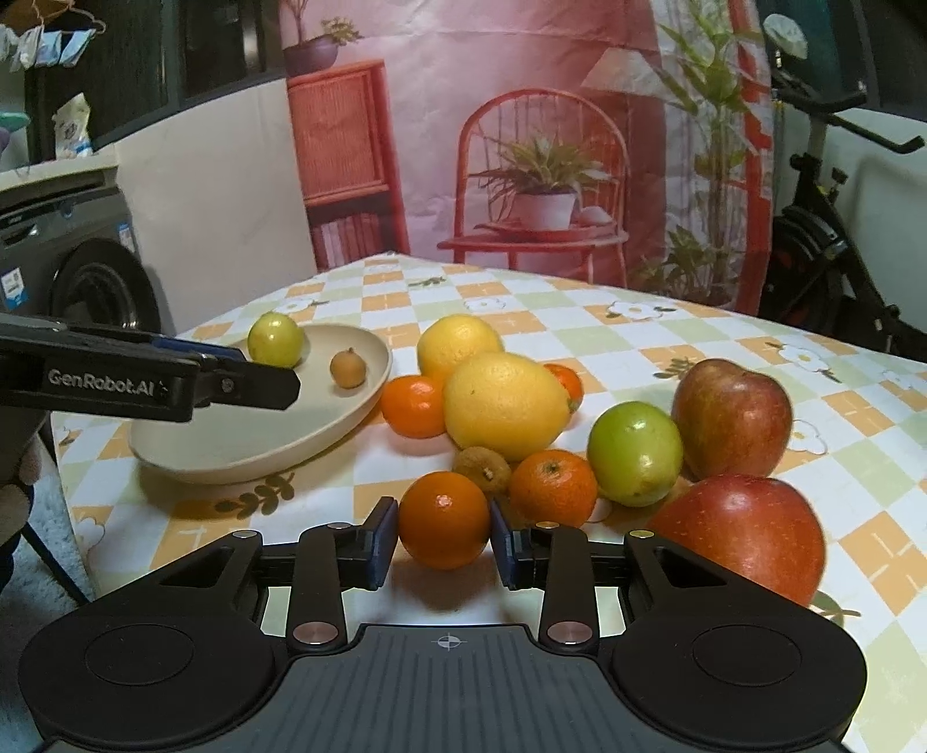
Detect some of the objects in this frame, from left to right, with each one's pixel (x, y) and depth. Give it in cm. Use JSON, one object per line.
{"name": "white plate", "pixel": [221, 444], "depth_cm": 25.8}
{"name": "green lime", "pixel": [275, 339], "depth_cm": 31.7}
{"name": "small brown fruit", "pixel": [347, 369], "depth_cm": 29.2}
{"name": "yellow lemon", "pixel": [451, 340], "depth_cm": 25.6}
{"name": "small brown fruit", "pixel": [486, 468], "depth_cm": 18.8}
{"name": "yellow lemon", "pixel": [509, 405], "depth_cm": 19.7}
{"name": "green apple", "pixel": [635, 452], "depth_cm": 16.8}
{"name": "red apple", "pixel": [729, 417], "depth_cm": 15.9}
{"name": "red apple", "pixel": [762, 530], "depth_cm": 9.6}

